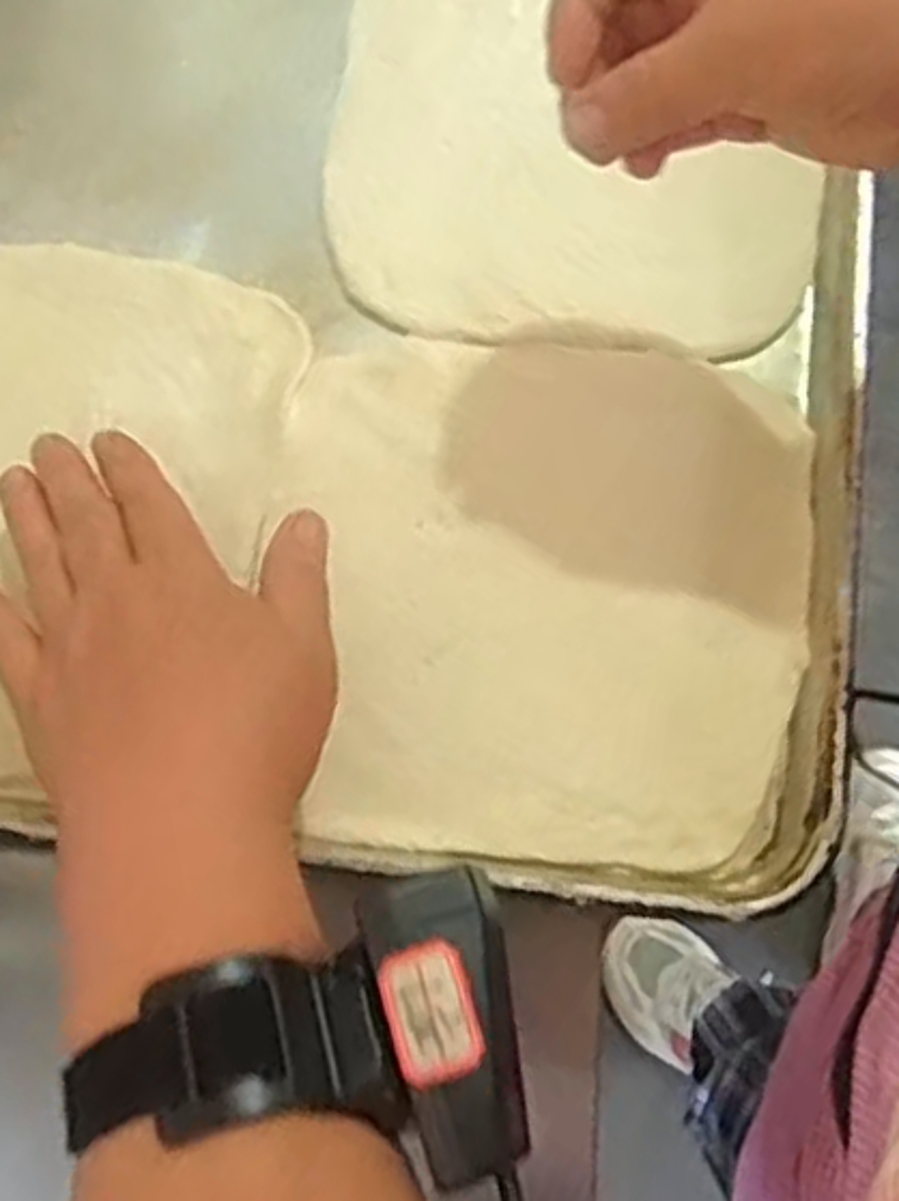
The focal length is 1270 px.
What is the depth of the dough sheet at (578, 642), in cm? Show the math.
Endpoints: (278, 489), (811, 489)
Actual span: about 18.5 cm
Span in pixels = 811 - 278 = 533 px
Depth = focal length * actual span / span in pixels = 1270 * 18.5 / 533 = 44.1 cm
